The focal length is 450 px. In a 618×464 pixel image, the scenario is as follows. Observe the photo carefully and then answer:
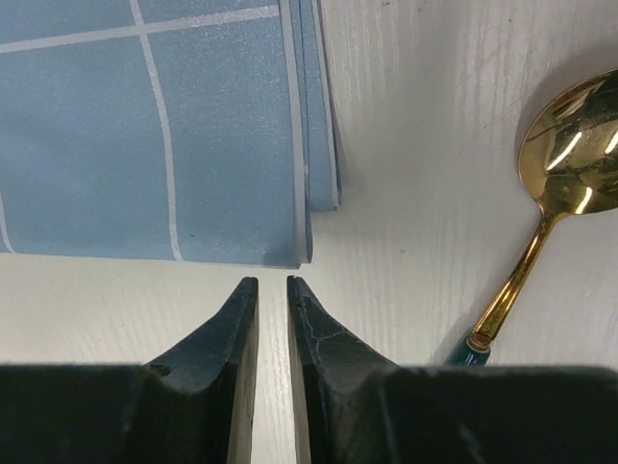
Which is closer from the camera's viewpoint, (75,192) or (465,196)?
(465,196)

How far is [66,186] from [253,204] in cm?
7.9

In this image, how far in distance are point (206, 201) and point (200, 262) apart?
31mm

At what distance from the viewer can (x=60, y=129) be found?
0.531 feet

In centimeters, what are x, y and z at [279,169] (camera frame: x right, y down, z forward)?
(-1.0, -2.1, 15.3)

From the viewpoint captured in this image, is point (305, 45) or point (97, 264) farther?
point (97, 264)

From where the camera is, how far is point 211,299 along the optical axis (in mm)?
194

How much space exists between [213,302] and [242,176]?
0.065m

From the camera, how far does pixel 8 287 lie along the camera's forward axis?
21.8 cm

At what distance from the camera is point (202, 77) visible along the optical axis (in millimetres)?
142

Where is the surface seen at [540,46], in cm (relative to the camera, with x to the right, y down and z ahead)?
(6.1, -4.9, 12.3)

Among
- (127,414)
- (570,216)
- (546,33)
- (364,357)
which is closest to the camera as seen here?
(127,414)

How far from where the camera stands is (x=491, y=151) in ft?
0.458

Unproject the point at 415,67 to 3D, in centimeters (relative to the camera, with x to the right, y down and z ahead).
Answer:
(3.0, -4.7, 13.1)

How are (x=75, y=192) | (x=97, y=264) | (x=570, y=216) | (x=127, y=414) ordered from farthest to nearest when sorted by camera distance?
(x=97, y=264) → (x=75, y=192) → (x=570, y=216) → (x=127, y=414)

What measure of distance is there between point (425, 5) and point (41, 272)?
7.80 inches

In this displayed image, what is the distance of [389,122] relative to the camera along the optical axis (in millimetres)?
140

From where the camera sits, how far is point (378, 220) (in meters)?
0.158

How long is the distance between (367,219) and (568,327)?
82 millimetres

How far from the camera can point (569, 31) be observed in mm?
120

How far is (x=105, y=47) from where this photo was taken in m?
0.143

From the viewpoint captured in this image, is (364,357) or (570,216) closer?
(364,357)

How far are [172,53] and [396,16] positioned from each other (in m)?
0.069
